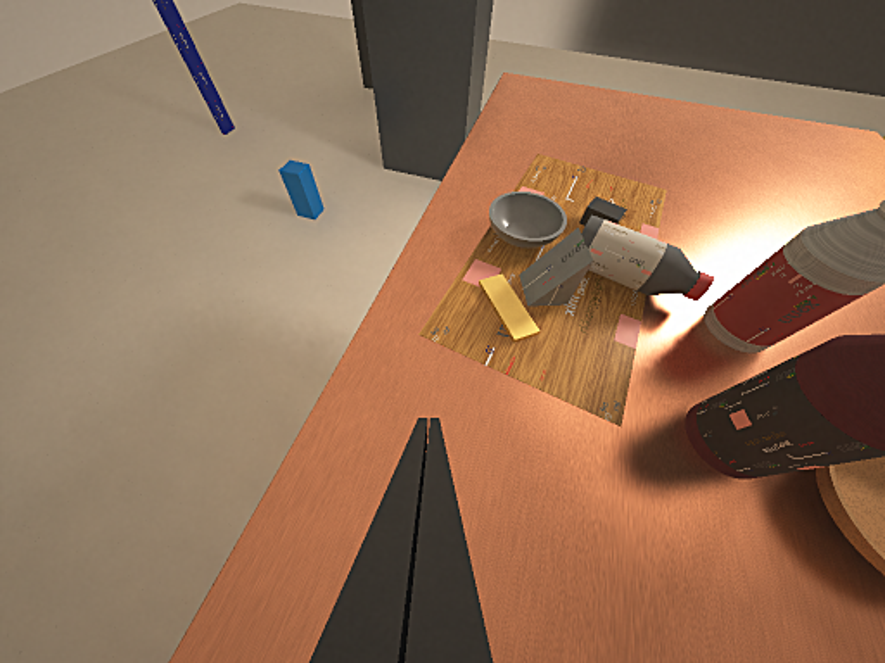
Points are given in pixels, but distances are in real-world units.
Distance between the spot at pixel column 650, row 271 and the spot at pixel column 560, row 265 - 3.8 inches
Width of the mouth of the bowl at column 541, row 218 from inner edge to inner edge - 3.5 inches
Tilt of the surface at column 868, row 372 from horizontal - 59 degrees
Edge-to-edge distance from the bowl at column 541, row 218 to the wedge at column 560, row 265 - 1.0 inches
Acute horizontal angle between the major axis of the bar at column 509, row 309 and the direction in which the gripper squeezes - 68 degrees
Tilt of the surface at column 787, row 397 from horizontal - 90 degrees
